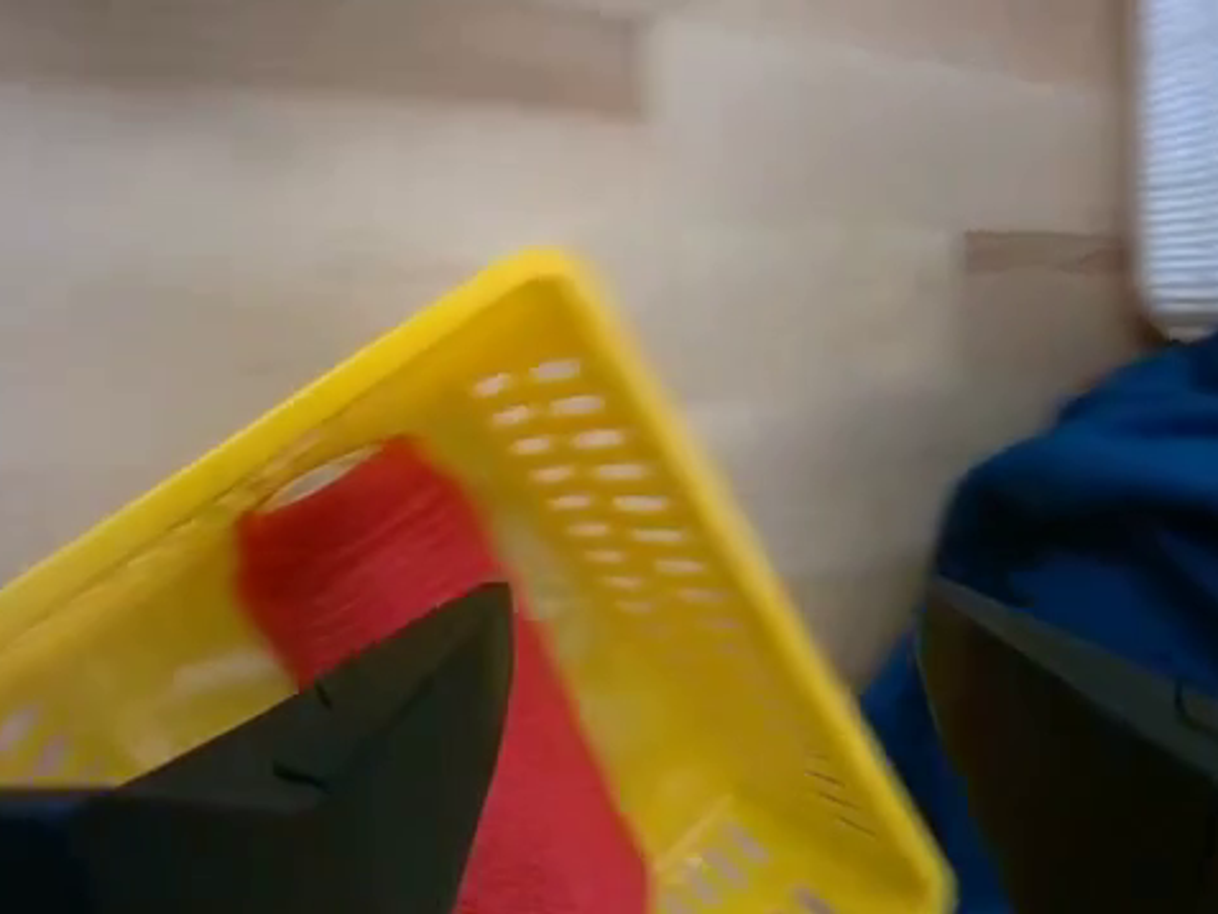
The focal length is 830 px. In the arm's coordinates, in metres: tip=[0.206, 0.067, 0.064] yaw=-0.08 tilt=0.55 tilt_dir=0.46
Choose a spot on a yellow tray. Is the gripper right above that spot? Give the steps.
Yellow tray: pixel (105, 665)
Going straight down, the gripper lands at: (535, 533)
Offset right in the picture ≈ -0.079 m
Offset up in the picture ≈ -0.018 m
Picture right, in the arm's axes = (cos(yaw), sin(yaw)) = (cos(-0.08), sin(-0.08)) = (0.997, -0.080)
Picture up, in the arm's axes = (-sin(yaw), cos(yaw)) = (0.080, 0.997)
Move = offset right × picture right + offset up × picture up = -0.079 × (0.997, -0.080) + (-0.018) × (0.080, 0.997) = (-0.080, -0.012) m
Target = tip + move = (0.206, 0.067) + (-0.080, -0.012) = (0.126, 0.055) m
Length of the move = √((-0.080)² + (-0.012)²) = 0.081 m
Lined up (within 0.02 m)? 0.081 ≥ 0.02, so no
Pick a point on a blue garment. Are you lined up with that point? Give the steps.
Blue garment: pixel (1216, 524)
Going straight down, the gripper lands at: (535, 533)
Offset right in the picture ≈ 0.110 m
Offset up in the picture ≈ 0.004 m
Picture right, in the arm's axes = (cos(yaw), sin(yaw)) = (cos(-0.08), sin(-0.08)) = (0.997, -0.080)
Picture up, in the arm's axes = (-sin(yaw), cos(yaw)) = (0.080, 0.997)
Move = offset right × picture right + offset up × picture up = 0.110 × (0.997, -0.080) + 0.004 × (0.080, 0.997) = (0.110, -0.005) m
Target = tip + move = (0.206, 0.067) + (0.110, -0.005) = (0.316, 0.062) m
Length of the move = √(0.110² + (-0.005)²) = 0.110 m
Lined up (within 0.02 m)? 0.110 ≥ 0.02, so no
